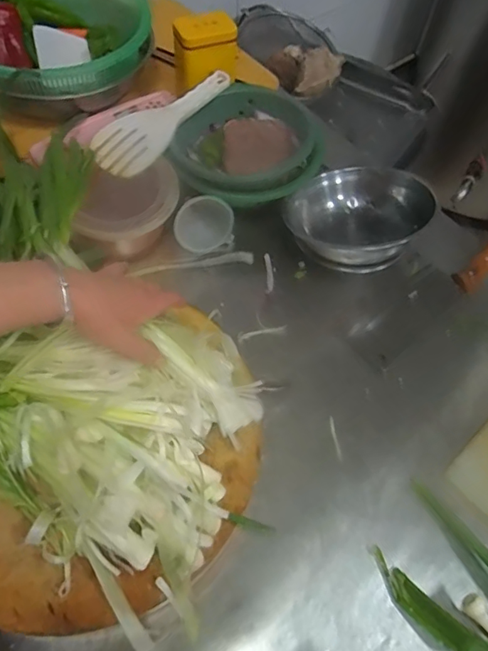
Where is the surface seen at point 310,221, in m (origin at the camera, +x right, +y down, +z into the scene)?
(0.096, -0.151, 0.722)

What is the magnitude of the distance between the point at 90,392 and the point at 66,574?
162 millimetres

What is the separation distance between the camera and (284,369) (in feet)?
2.043

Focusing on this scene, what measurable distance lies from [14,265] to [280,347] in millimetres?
352

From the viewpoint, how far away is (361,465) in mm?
575

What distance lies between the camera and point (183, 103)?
2.435 ft

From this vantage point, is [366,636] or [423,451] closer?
[366,636]

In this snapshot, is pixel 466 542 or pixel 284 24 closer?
pixel 466 542

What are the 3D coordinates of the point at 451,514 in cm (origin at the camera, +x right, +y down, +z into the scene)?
(22.9, 20.8, 55.0)

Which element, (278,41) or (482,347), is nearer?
(482,347)

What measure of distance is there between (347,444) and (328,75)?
2.801 ft

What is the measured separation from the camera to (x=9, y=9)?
75.9 centimetres

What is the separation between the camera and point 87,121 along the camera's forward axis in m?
0.778

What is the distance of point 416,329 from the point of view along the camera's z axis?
676mm

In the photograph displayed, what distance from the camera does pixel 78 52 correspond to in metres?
0.815

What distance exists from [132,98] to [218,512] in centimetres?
66.8

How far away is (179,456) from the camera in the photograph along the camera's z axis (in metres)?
0.470

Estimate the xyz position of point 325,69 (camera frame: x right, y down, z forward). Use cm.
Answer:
(17.8, -55.7, 108.9)

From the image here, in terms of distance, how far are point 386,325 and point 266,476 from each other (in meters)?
0.262

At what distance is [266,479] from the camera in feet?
1.842

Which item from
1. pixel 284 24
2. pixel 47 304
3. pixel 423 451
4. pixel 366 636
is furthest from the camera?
pixel 284 24

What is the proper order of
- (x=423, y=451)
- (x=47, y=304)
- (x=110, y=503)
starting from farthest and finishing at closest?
(x=423, y=451)
(x=110, y=503)
(x=47, y=304)

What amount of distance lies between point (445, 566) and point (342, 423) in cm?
18.2
